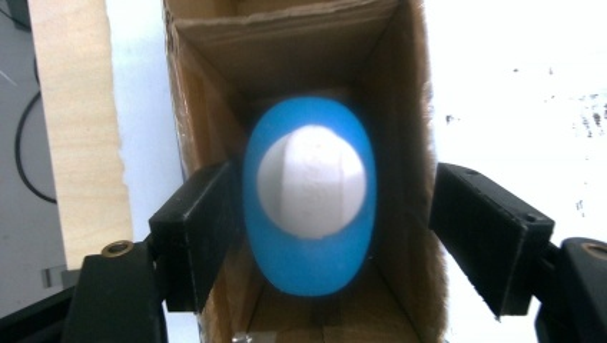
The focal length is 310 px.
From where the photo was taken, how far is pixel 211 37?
13.0 centimetres

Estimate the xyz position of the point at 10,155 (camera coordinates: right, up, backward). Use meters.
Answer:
(-0.899, 0.051, -0.946)

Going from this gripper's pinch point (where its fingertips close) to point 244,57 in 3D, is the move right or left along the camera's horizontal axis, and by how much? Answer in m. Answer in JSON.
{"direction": "left", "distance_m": 0.040}

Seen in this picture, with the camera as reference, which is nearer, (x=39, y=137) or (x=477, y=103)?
(x=477, y=103)

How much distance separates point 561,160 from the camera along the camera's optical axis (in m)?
0.281

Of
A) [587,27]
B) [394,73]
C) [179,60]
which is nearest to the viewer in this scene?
[179,60]

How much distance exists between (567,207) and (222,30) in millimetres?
327

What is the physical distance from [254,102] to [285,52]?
0.100 metres

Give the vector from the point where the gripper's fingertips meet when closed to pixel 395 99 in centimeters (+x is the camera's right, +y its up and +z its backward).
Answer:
(3.5, 4.3, -3.7)

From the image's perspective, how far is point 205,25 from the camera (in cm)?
12.0

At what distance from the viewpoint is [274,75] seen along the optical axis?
19.5cm

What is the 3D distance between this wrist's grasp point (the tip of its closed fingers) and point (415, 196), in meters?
0.047

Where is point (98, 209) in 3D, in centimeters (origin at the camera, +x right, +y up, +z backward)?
(-20.0, -3.7, -30.0)

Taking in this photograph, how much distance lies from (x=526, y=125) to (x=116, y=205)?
1.283 ft

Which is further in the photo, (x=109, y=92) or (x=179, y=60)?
(x=109, y=92)

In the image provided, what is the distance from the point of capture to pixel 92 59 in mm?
298

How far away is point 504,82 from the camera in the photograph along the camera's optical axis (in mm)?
281

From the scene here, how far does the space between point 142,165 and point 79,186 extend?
0.071m

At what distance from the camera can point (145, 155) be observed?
0.958 feet

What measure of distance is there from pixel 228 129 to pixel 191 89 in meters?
0.053

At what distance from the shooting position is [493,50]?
28.1 cm

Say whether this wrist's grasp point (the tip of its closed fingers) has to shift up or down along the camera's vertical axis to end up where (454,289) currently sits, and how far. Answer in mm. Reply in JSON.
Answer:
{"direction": "down", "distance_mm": 100}

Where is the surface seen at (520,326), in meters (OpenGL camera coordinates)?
(0.198, -0.142, -0.282)

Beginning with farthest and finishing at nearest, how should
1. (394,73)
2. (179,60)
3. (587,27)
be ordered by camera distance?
(587,27), (394,73), (179,60)

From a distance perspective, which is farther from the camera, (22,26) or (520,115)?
(22,26)

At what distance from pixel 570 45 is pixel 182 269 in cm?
36.9

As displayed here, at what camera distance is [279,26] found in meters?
0.128
